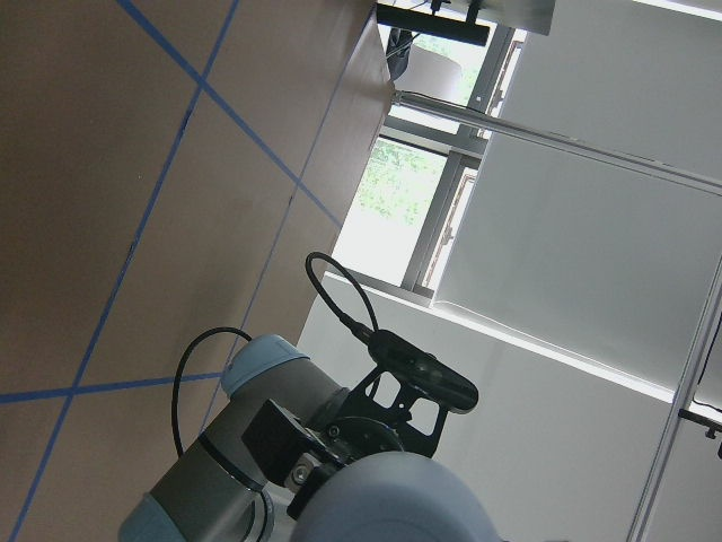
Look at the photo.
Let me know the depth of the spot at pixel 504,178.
253.3 cm
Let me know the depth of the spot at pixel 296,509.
26.0 cm
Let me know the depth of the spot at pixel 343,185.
130.1 cm
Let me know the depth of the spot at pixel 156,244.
67.0 cm
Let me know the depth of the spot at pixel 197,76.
63.0 cm
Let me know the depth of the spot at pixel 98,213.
55.6 cm
